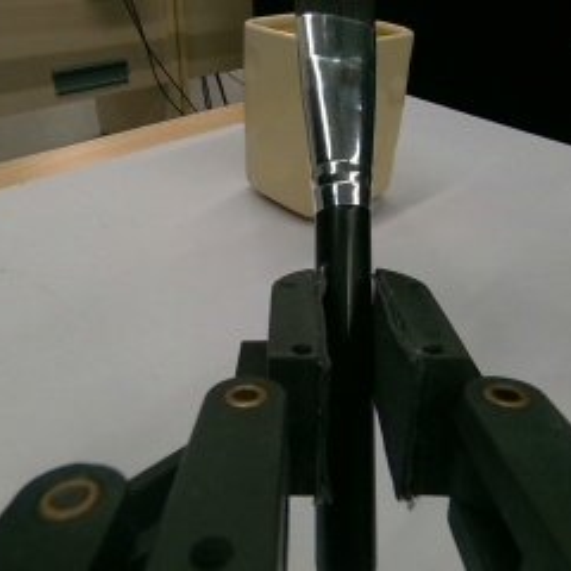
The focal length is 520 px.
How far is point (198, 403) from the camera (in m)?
0.214
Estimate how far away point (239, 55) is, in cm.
162.5
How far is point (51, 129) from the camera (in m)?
2.005
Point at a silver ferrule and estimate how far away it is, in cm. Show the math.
Pixel: (336, 39)
Opposite edges: (305, 111), (372, 111)
Span in pixels = 372 - 305 = 67 px
True span: about 1.2 cm
Distance from the camera = focal length * true span / span in pixels = 520 * 1.2 / 67 = 9.3 cm
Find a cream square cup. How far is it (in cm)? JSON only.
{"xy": [272, 101], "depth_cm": 30.1}
